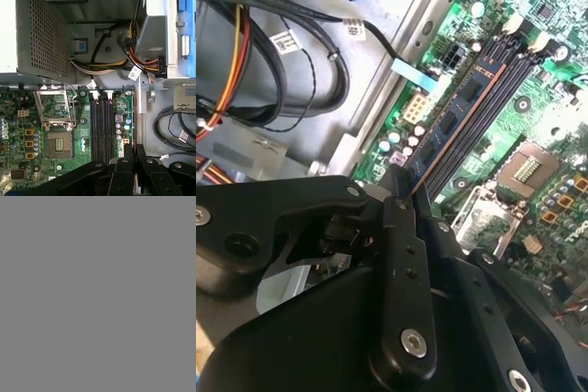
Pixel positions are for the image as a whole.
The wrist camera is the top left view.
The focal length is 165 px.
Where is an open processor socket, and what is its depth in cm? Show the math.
Location: (56, 142)
Edge pixels: (46, 145), (72, 144)
Span in the image = √((72 − 46)² + (145 − 144)²) = 26 px
Actual span ≈ 4.0 cm
Distance from the camera = focal length × actual span ÷ span in the image = 165 × 4.0 ÷ 26 = 25.4 cm
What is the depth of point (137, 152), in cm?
14.1
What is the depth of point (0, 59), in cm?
11.4
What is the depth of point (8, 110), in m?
0.254
